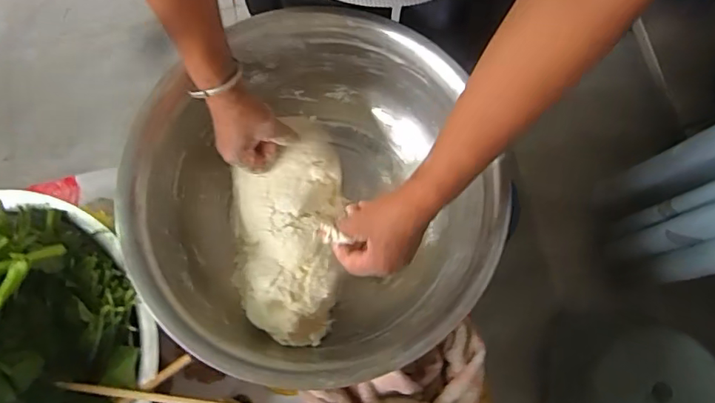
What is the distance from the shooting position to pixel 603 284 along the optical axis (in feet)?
3.813

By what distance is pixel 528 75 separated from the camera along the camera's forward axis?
379mm

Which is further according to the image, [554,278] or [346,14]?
[554,278]

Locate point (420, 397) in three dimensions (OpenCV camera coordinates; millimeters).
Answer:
(71, 222, 586)

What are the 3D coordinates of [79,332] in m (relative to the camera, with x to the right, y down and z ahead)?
(-0.290, 0.137, 0.538)

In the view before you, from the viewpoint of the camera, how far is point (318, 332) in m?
0.587

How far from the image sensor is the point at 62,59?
139.7cm

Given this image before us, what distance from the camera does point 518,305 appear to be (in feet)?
3.939

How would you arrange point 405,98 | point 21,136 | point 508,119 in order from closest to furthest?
point 508,119 < point 405,98 < point 21,136

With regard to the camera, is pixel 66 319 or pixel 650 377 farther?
pixel 650 377

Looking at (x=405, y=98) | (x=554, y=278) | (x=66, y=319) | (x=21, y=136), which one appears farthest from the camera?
(x=21, y=136)

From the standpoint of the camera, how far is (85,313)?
0.514 m

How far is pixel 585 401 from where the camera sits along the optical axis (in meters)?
1.020

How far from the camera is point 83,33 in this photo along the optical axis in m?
1.418

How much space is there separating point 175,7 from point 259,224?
9.95 inches

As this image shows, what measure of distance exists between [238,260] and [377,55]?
305 mm

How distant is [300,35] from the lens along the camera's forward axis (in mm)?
604

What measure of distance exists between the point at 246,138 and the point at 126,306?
209mm

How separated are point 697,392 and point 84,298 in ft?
3.181

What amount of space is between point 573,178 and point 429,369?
2.756 feet

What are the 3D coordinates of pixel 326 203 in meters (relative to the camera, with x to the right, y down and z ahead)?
(-0.037, 0.002, 0.618)

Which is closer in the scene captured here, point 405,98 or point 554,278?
point 405,98

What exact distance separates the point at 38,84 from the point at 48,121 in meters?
0.117
